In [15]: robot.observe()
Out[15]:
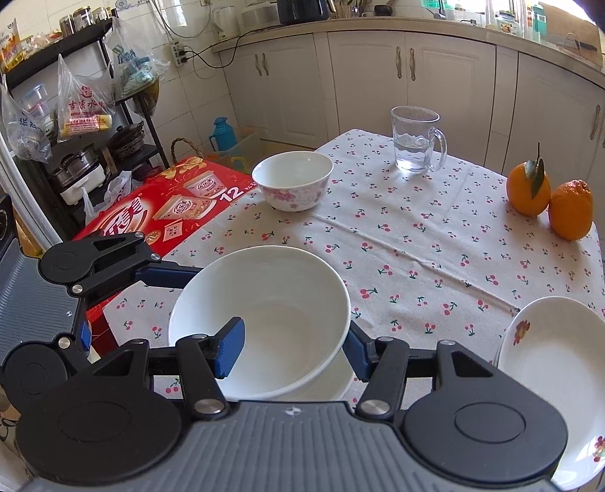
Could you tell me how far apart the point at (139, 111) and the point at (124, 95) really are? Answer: Looks like 7.9 in.
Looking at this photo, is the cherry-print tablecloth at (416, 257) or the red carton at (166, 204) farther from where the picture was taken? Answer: The red carton sits farther back.
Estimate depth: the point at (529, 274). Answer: Roughly 9.9 in.
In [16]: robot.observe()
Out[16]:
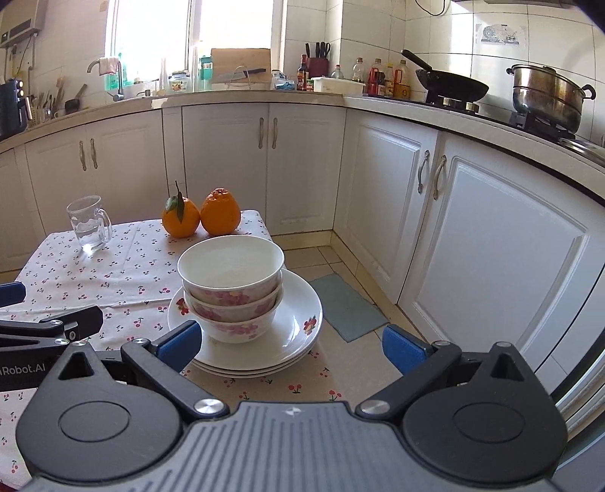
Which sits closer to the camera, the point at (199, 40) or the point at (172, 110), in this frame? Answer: Going with the point at (172, 110).
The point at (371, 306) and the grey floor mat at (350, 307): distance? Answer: ~3.9 in
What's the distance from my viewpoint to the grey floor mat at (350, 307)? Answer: Its depth is about 47.2 in.
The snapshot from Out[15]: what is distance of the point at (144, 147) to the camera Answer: About 49.2 in.
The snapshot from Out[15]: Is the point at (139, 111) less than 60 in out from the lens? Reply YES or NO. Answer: YES
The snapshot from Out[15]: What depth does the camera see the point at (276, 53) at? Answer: Estimated at 47.8 in.
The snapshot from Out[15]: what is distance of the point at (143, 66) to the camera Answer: Roughly 33.0 in.
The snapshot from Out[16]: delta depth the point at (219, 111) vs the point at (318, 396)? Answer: The point at (219, 111) is 30.7 in farther back.
